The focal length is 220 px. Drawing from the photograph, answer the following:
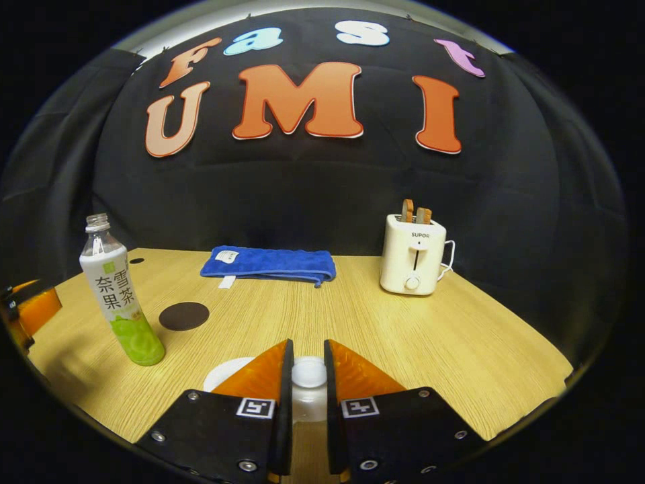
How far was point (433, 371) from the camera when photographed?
0.202m

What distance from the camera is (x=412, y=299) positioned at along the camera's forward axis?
0.418m

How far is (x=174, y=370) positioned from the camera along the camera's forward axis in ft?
0.561

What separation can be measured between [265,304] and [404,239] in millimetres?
312

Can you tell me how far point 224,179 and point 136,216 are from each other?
0.464m

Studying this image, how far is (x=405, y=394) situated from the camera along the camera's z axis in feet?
0.223

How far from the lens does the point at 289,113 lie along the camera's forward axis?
0.515 metres

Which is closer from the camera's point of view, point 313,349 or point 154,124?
point 313,349

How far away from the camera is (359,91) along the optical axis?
1.580ft

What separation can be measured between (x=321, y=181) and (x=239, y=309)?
0.447 meters

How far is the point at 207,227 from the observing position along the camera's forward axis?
65.4cm

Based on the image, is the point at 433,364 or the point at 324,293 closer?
the point at 433,364

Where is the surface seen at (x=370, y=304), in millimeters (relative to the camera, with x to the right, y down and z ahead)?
(97, 140, 401)

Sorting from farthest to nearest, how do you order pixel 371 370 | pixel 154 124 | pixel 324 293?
1. pixel 154 124
2. pixel 324 293
3. pixel 371 370

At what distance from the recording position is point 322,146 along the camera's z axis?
559 mm

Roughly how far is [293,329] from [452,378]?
254mm

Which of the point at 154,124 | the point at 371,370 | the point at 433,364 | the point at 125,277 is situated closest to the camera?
the point at 371,370

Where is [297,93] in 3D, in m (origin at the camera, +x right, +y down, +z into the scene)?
(-0.059, -0.499, 0.486)

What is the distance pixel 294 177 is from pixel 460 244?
624mm

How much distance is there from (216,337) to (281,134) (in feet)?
1.934

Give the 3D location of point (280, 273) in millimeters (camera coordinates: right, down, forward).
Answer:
(-102, 87, 511)

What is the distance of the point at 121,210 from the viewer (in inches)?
23.95

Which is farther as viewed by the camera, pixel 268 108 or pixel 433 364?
pixel 268 108
